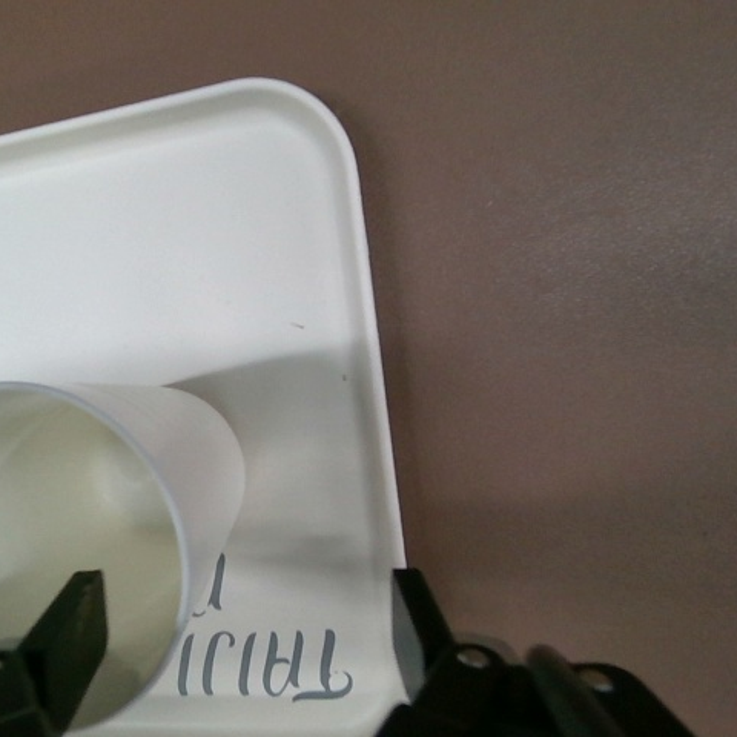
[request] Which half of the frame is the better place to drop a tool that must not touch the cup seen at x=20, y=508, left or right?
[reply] Right
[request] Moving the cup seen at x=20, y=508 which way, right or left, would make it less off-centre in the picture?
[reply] Right
